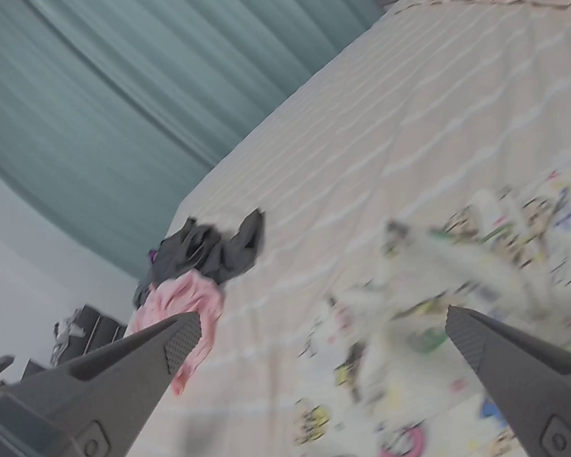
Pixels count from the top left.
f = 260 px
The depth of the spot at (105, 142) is 1561 mm.
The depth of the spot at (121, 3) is 1013 mm.
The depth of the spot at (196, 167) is 1700 mm.
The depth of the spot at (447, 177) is 265 mm.
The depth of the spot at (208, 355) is 449 mm.
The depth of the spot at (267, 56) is 1257 mm.
